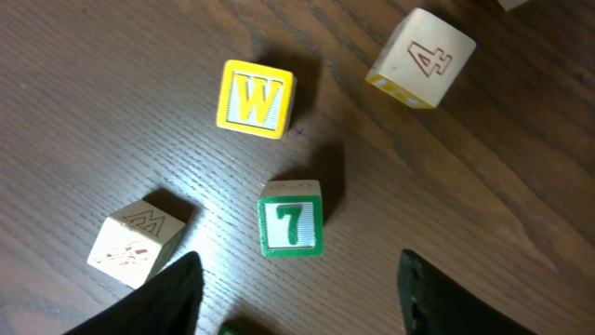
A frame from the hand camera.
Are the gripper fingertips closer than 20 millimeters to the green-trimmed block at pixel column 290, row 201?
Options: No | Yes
No
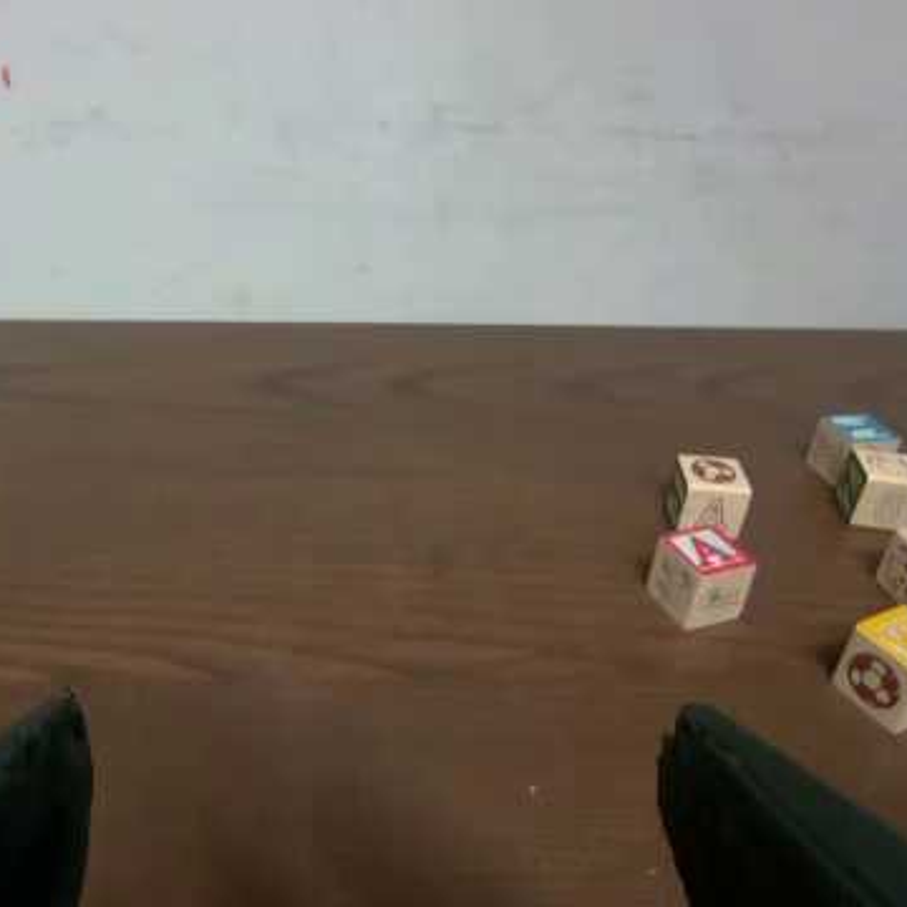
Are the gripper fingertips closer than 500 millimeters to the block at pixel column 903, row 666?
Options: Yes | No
Yes
